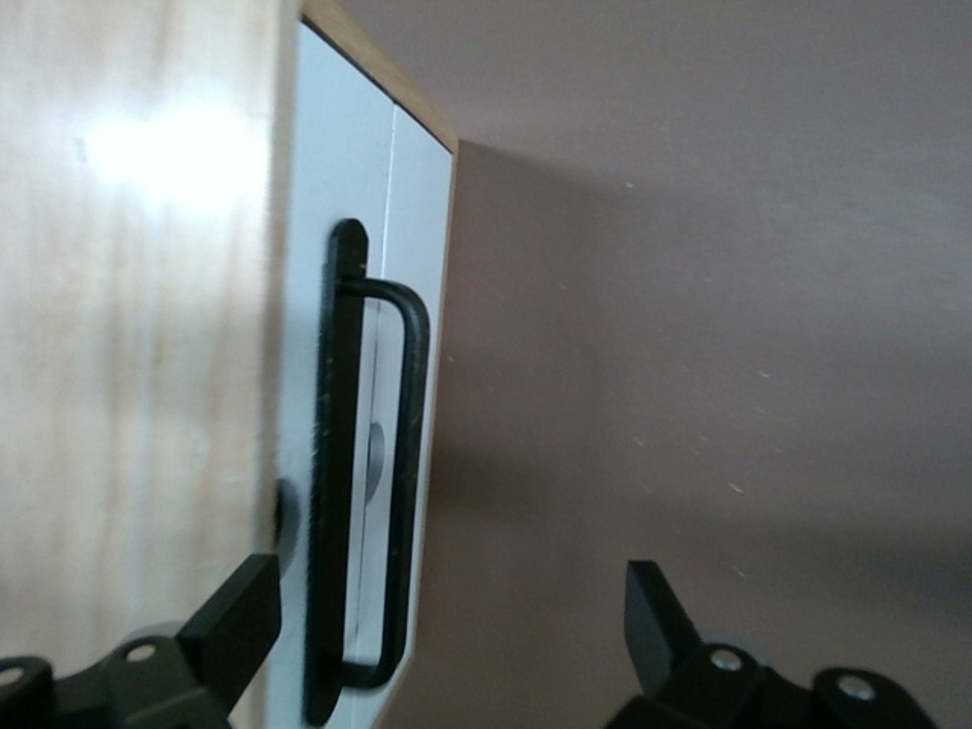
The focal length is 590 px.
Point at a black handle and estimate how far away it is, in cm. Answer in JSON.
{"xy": [345, 287], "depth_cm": 20.3}
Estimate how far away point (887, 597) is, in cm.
34.4
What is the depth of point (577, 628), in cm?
38.3
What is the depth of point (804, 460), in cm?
34.4
